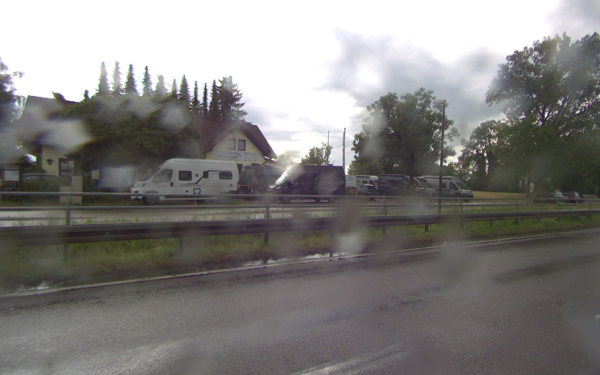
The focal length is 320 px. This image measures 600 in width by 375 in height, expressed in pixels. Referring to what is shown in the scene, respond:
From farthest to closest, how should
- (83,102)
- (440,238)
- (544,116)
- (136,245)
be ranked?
(544,116), (83,102), (440,238), (136,245)

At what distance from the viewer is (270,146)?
36651 millimetres

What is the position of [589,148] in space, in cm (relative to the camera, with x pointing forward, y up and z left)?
(6062, 709, -5520)

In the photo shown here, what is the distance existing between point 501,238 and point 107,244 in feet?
36.6

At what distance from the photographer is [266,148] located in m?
35.9

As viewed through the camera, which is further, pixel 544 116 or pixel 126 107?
pixel 544 116

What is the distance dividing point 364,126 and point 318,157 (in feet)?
115

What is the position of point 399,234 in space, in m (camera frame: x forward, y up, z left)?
(9.83, -1.38, -3.08)

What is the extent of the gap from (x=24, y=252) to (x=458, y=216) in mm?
11955

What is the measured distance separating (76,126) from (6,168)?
3815 millimetres

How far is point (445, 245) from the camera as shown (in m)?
8.53

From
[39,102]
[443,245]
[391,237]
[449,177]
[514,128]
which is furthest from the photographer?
[514,128]

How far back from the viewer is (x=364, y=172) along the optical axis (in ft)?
145

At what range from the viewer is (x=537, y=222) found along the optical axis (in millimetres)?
13911

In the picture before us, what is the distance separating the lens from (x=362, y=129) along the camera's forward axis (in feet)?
103

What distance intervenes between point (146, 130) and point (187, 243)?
1436cm

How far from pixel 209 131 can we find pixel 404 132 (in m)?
20.2

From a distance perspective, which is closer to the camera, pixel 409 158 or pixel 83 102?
pixel 83 102

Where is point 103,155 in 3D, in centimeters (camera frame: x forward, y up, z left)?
(1989, 193, 1219)

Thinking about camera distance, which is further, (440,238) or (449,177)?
(449,177)

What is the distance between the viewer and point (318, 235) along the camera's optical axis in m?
9.14

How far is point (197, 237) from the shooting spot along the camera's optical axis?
790 cm

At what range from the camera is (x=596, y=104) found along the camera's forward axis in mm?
46698
